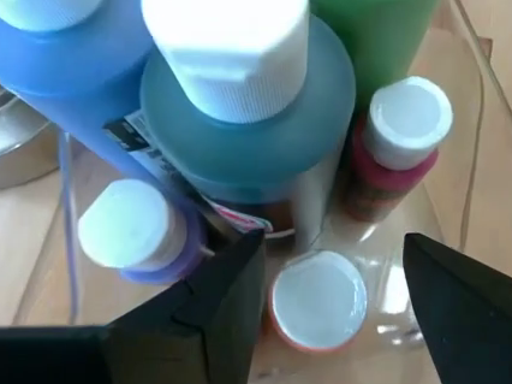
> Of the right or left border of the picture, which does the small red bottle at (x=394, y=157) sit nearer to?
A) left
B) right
B
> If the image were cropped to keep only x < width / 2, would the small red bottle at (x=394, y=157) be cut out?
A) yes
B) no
A
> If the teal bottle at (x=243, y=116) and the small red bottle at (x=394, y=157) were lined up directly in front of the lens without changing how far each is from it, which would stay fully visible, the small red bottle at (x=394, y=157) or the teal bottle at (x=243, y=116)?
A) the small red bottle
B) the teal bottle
B
